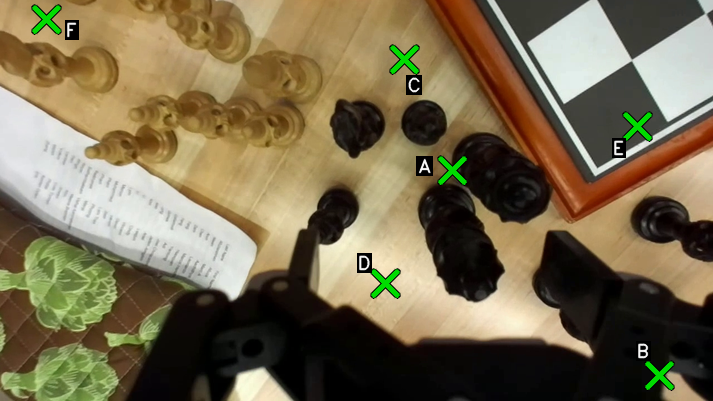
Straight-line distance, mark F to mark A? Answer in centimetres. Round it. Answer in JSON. {"result_cm": 29}
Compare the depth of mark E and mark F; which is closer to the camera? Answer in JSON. {"result": "mark E"}
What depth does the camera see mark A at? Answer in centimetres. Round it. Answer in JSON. {"result_cm": 27}
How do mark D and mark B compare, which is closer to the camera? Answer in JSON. {"result": "mark B"}
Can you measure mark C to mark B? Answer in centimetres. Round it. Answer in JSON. {"result_cm": 22}
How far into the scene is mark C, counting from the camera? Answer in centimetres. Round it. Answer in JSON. {"result_cm": 25}
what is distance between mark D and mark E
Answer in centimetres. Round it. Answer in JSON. {"result_cm": 18}
